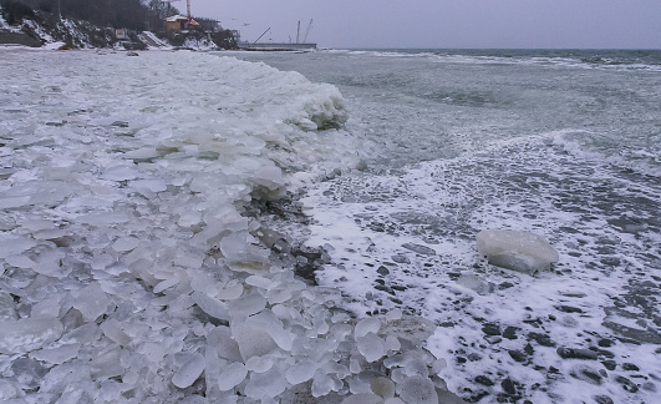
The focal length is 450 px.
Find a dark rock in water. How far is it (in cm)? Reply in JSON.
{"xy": [576, 353], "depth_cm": 221.6}
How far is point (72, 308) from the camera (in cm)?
206.8
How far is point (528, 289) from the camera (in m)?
2.704
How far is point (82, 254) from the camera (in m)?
2.429
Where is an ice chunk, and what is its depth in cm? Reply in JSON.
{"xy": [517, 250], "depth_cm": 293.9}
